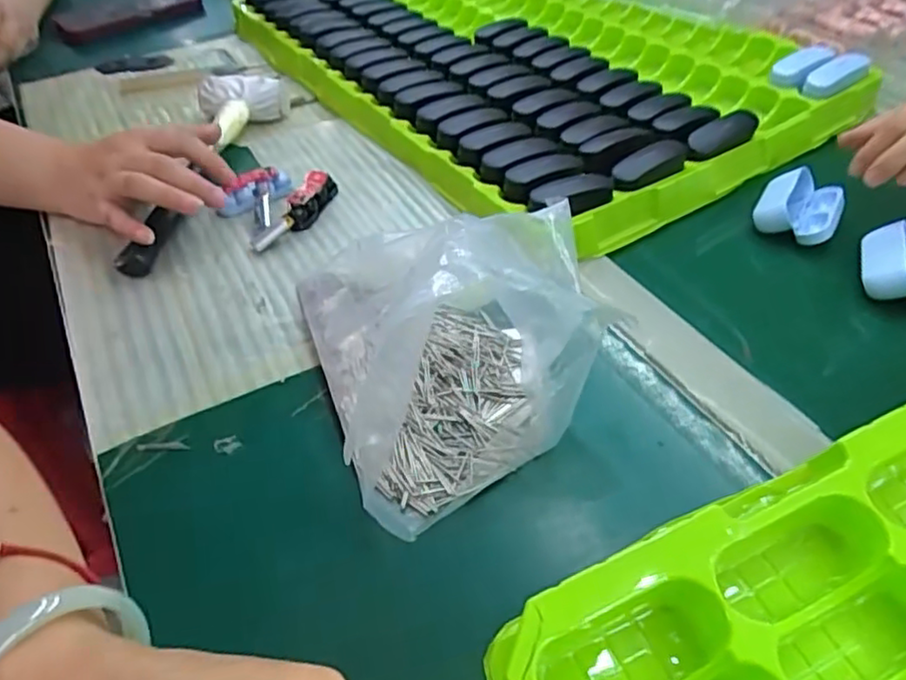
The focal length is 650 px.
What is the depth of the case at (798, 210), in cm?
47.5
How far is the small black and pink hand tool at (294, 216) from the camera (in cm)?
49.4
